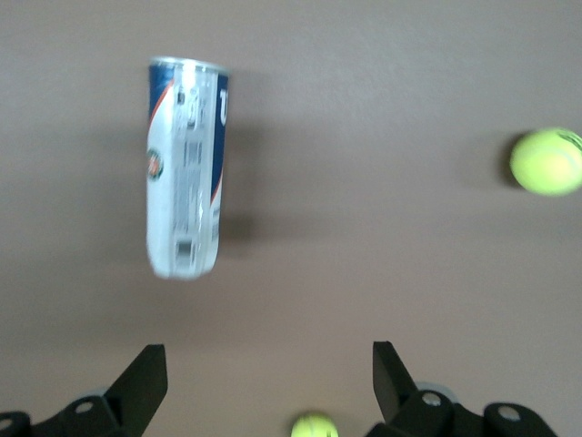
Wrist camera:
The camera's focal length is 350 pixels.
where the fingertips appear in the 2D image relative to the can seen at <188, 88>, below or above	below
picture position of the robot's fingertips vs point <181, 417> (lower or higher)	higher
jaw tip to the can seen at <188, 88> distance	23.9 cm
